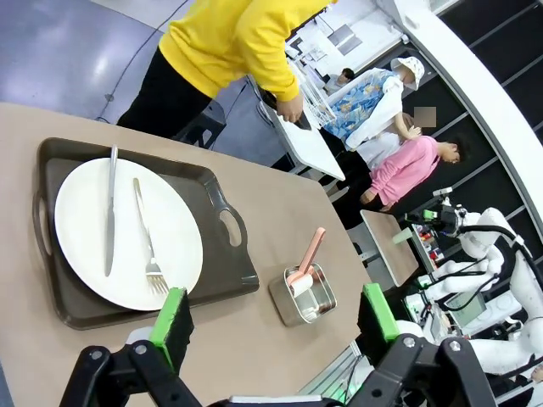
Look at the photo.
<question>Give the depth of the steel pan near (282,303) relative to the camera. In millimetres, please. Reply in plain English.</question>
<answer>I'd estimate 613 mm.</answer>
<question>Give the depth of point (385,24) relative to the camera. In millimetres, please. Reply in plain English.</question>
<answer>I'd estimate 3725 mm.</answer>
<question>Give the depth of point (448,279) relative to the camera. In millimetres, please. Reply in plain English.</question>
<answer>I'd estimate 1770 mm.</answer>
<question>Give the depth of the table near (280,213) relative to the camera. In millimetres, please. Reply in plain English.</question>
<answer>I'd estimate 870 mm.</answer>
<question>Give the depth of point (219,254) relative to the camera. In millimetres, please. Reply in plain English.</question>
<answer>I'd estimate 580 mm.</answer>
<question>Give the depth of point (64,361) relative to the camera. In millimetres, please. Reply in plain English.</question>
<answer>I'd estimate 267 mm.</answer>
